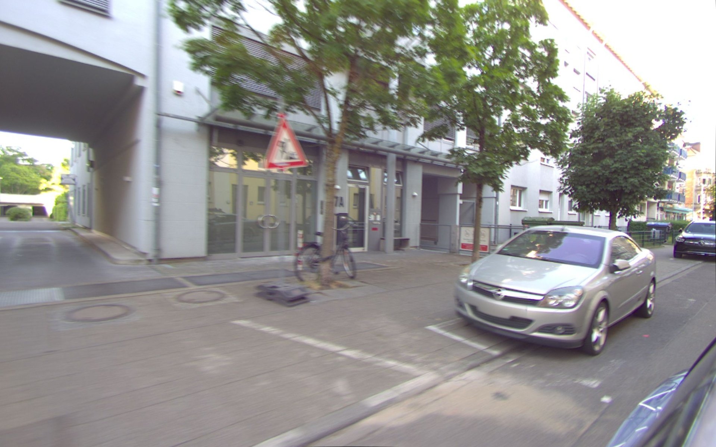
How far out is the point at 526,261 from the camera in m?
4.85

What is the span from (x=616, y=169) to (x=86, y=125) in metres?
21.7

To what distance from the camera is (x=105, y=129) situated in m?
13.9

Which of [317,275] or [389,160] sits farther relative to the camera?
[389,160]

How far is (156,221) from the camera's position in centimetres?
875

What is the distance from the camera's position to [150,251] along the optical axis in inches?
346

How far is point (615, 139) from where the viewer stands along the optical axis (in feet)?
51.2

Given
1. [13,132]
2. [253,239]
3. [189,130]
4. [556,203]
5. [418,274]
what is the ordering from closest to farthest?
[418,274] → [189,130] → [253,239] → [13,132] → [556,203]

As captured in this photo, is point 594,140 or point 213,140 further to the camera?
point 594,140

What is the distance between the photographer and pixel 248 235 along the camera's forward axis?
10.6 m

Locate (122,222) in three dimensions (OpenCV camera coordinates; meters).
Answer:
(-7.06, 0.10, 11.31)

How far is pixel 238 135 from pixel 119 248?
449 centimetres

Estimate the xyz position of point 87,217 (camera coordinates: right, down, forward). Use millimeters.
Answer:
(-13377, -77, 18656)

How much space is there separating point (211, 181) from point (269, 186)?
1679 mm

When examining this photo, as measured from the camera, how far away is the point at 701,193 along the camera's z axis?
3097 inches

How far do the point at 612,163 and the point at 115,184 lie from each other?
63.7ft

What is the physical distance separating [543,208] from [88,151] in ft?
84.5

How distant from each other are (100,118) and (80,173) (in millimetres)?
12183

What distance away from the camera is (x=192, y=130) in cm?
930

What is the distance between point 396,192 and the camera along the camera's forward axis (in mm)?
15471

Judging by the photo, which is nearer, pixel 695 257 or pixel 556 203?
pixel 695 257

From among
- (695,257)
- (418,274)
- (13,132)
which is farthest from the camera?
(13,132)

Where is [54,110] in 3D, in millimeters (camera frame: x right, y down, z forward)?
(-9875, -3448, 12234)
